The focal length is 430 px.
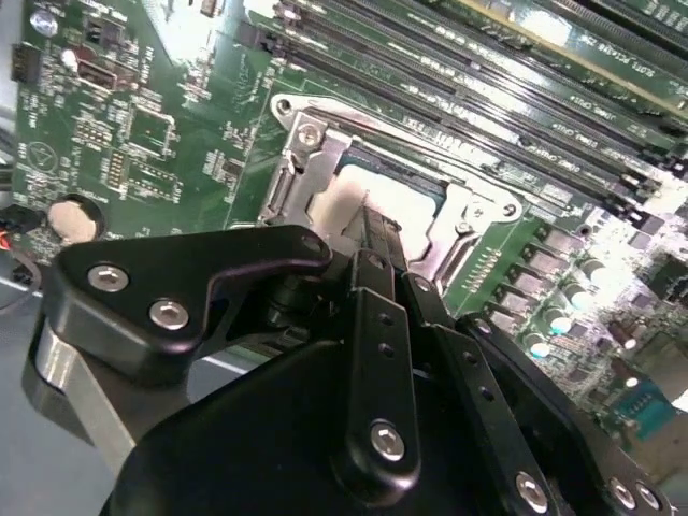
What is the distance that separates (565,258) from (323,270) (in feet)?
0.387

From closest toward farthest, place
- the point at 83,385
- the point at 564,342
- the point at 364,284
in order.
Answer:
the point at 83,385 < the point at 364,284 < the point at 564,342

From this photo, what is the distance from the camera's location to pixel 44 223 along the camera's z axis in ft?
0.611

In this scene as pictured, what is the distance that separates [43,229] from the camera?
0.616 ft

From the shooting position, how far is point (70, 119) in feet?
0.541

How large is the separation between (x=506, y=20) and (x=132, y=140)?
5.64 inches

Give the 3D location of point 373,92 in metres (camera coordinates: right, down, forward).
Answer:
(0.011, -0.058, 0.151)

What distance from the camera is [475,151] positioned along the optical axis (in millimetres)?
157

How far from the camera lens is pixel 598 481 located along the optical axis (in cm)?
7.9

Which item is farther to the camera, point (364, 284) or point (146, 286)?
point (364, 284)

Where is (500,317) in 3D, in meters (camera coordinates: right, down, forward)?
(0.068, 0.027, 0.183)

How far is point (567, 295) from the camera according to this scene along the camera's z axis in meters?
0.179

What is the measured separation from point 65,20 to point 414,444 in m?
0.178

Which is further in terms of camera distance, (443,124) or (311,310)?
(443,124)

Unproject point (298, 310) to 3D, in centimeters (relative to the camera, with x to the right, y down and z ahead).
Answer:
(-1.1, 1.4, 10.8)

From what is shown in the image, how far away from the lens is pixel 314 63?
0.148m

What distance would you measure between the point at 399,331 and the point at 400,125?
91 millimetres

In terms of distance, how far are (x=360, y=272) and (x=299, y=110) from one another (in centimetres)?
7.5

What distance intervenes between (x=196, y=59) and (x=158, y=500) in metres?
0.146

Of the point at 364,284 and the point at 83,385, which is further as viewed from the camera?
the point at 364,284

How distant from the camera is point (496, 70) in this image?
145mm

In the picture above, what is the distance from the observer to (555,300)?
0.185 meters

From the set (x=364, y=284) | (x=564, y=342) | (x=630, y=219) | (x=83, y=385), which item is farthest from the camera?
(x=564, y=342)
